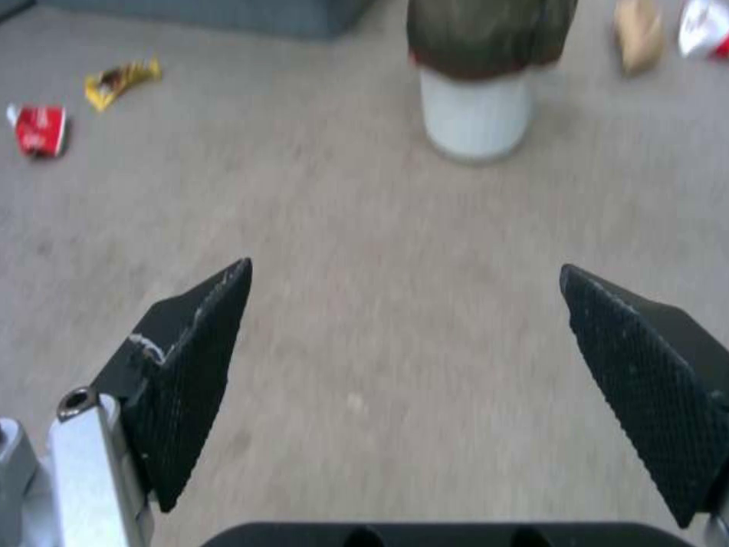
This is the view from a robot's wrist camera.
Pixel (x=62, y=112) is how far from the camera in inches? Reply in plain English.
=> 36.5 in.
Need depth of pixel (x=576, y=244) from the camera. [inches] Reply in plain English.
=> Estimated at 21.6 in.
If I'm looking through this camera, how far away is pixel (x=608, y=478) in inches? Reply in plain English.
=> It's roughly 14.9 in from the lens.
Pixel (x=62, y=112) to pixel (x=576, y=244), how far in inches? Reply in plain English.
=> 45.7 in
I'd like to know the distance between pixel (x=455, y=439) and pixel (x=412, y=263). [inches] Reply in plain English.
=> I'd say 8.4 in.
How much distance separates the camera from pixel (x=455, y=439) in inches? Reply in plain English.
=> Estimated at 16.5 in.
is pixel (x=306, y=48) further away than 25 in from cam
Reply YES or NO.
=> YES.
